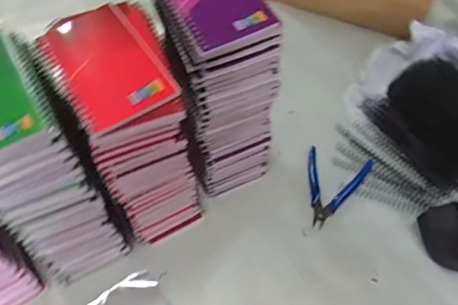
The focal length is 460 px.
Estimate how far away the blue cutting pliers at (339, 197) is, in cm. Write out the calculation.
Edges: (313, 145), (313, 227)
Physical size parallel to the image plane ≈ 11.7 cm
Size in the image = 227 − 145 = 82 px
Depth = focal length × physical size ÷ size in the image = 460 × 11.7 ÷ 82 = 65.6 cm
